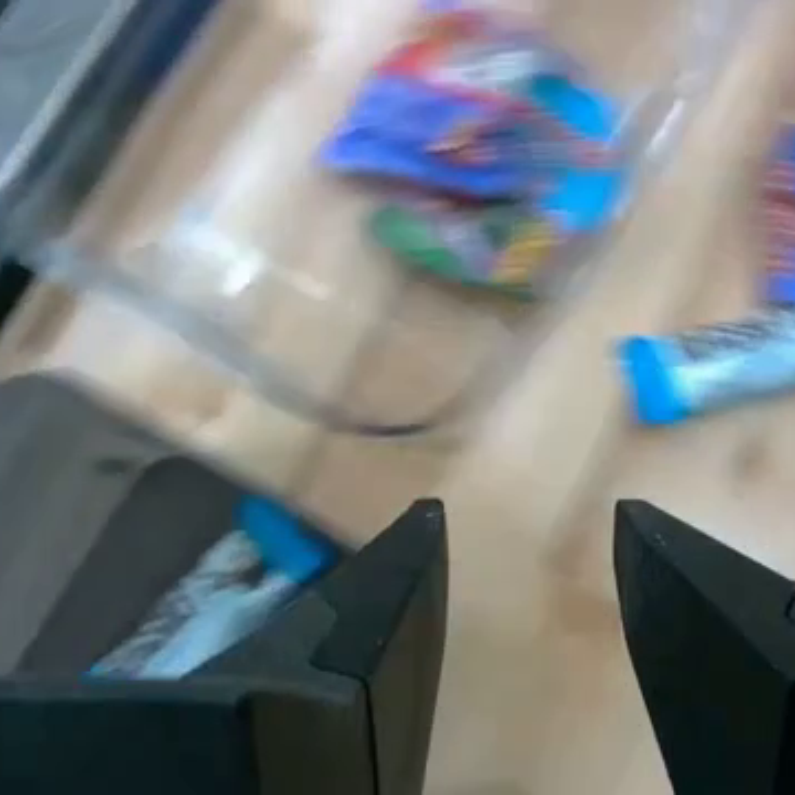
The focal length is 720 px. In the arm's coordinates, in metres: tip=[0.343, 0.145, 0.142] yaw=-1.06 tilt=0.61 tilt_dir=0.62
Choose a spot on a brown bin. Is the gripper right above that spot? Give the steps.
Brown bin: at (89, 550)
Going straight down, the gripper lands at: (530, 564)
Offset right in the image ≈ -0.161 m
Offset up in the image ≈ 0.005 m
Image right, in the arm's axes = (cos(yaw), sin(yaw)) = (cos(-1.06), sin(-1.06)) = (0.489, -0.872)
Image up, in the arm's axes = (-sin(yaw), cos(yaw)) = (0.872, 0.489)
Move = offset right × image right + offset up × image up = -0.161 × (0.489, -0.872) + 0.005 × (0.872, 0.489) = (-0.074, 0.143) m
New position = tip + move = (0.343, 0.145) + (-0.074, 0.143) = (0.269, 0.288) m
Distance to move = √((-0.074)² + 0.143²) = 0.161 m
Lined up (within 0.02 m)? 0.161 ≥ 0.02, so no
